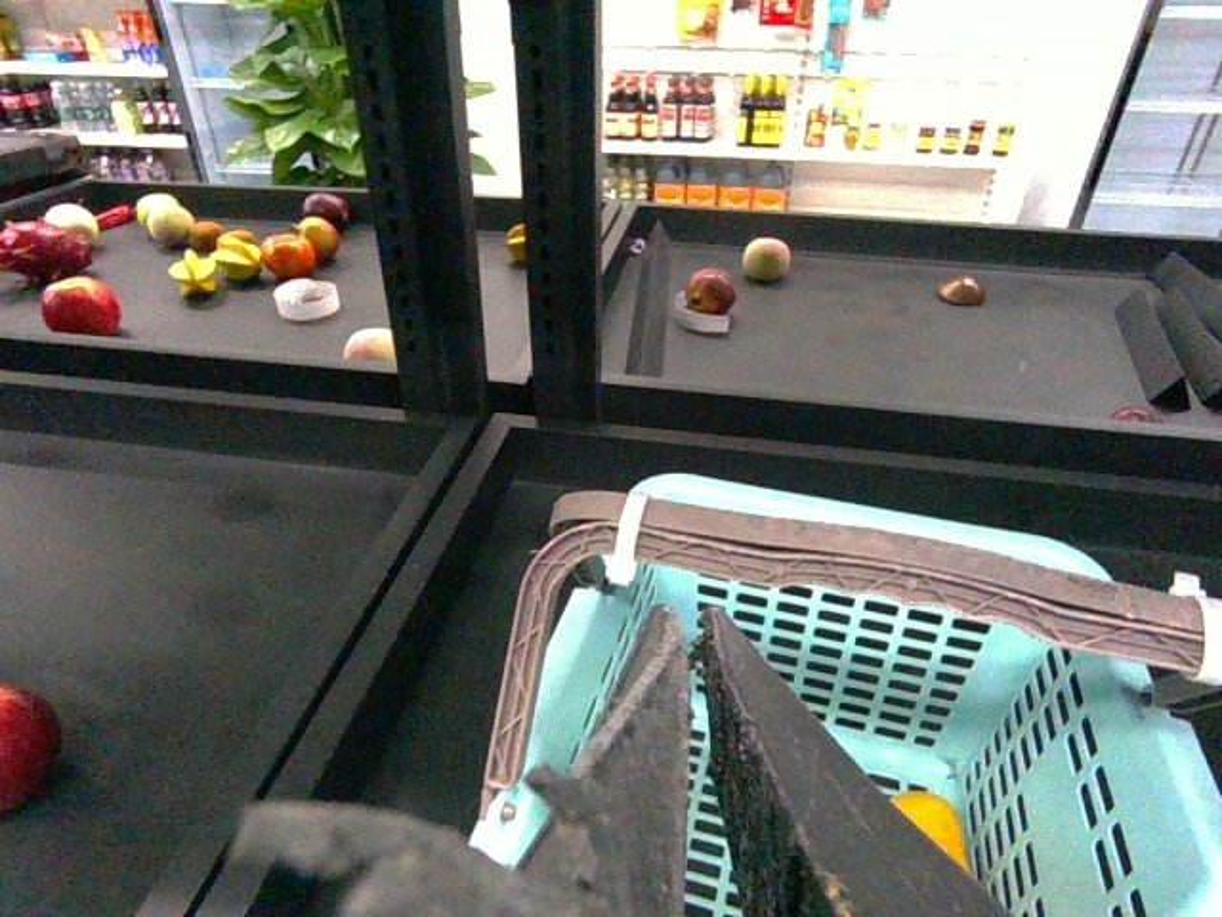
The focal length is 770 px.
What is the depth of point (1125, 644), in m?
0.250
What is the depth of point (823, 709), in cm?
53.8
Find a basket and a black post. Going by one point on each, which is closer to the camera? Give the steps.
Basket: at (1083, 793), depth ≈ 36.4 cm
Black post: at (405, 52), depth ≈ 65.0 cm
Depths: 36.4 < 65.0
Answer: basket
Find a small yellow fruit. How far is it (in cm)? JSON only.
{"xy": [930, 810], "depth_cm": 45.2}
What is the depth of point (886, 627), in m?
0.496
